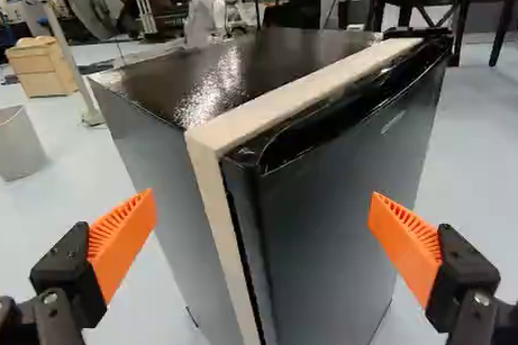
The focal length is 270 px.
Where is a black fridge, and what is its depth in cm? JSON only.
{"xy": [263, 137], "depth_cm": 22.6}
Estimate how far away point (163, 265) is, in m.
1.073
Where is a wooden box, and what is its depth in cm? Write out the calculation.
Location: (36, 58)
Edges: (27, 38), (51, 94)
Apparent size = √((51 - 27)² + (94 - 38)²) = 61 px
Real size ≈ 64.4 cm
Depth = focal length · real size / apparent size = 270 · 64.4 / 61 = 285.0 cm
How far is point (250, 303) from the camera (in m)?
0.320
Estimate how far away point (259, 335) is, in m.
0.352
